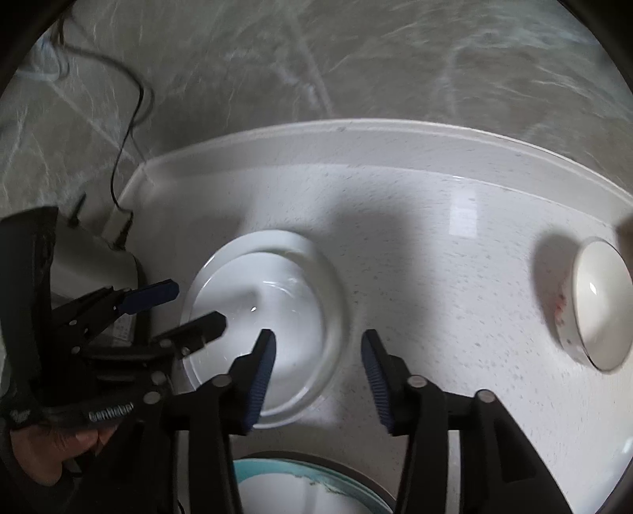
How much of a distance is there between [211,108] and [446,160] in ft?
0.977

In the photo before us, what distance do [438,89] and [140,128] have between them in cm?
45.0

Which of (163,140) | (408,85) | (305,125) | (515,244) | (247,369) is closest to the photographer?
(247,369)

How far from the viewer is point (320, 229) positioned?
10.28 inches

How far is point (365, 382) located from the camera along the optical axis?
0.639ft

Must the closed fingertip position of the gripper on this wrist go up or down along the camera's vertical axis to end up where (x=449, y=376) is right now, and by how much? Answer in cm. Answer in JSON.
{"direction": "down", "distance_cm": 5.2}

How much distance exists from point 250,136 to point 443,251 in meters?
0.276

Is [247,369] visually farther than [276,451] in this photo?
No

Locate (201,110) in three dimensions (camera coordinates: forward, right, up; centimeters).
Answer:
(24.4, -15.7, 22.2)

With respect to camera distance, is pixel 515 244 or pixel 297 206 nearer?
pixel 515 244

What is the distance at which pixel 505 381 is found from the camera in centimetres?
15.3

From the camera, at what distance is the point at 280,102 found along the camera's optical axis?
0.222 meters

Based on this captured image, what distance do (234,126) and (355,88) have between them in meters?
0.175

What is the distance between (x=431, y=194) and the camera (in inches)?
9.25

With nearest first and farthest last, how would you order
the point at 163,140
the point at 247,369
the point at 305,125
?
the point at 247,369, the point at 305,125, the point at 163,140

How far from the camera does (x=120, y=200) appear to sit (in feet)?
1.280

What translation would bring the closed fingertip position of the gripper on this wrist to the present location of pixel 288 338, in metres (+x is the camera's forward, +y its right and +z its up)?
(0.100, -0.030, -0.025)

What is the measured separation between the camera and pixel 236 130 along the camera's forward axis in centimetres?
28.0

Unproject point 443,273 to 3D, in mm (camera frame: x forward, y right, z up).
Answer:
(206, 118, 1)

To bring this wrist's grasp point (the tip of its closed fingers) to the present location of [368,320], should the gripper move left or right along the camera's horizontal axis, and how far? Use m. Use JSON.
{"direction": "right", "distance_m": 0.045}

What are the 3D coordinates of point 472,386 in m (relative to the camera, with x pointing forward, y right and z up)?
(0.163, 0.135, -0.098)

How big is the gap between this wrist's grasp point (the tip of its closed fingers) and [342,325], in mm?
90

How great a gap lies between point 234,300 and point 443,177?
27.0cm

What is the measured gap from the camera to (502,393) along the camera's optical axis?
15.0cm

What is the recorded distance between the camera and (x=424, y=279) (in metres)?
0.210

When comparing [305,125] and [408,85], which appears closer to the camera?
[408,85]

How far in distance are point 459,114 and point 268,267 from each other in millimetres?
248
